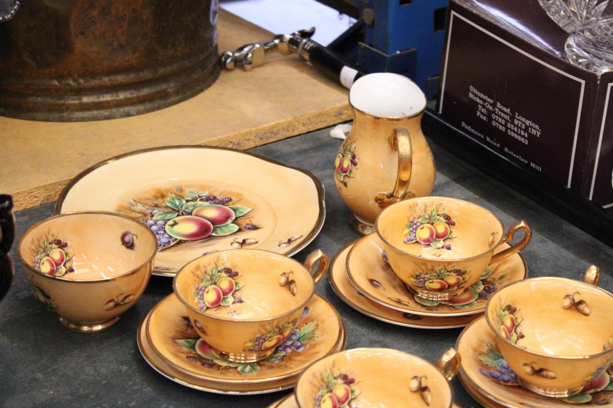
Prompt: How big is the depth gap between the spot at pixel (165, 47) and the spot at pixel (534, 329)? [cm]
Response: about 39.5 centimetres

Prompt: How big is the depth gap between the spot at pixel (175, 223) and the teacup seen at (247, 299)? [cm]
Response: about 14.2 centimetres

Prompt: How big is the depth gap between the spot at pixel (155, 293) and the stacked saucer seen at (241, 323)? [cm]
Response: about 14.8 centimetres

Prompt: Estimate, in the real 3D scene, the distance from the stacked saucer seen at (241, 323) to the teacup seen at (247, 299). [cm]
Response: about 8.8 centimetres

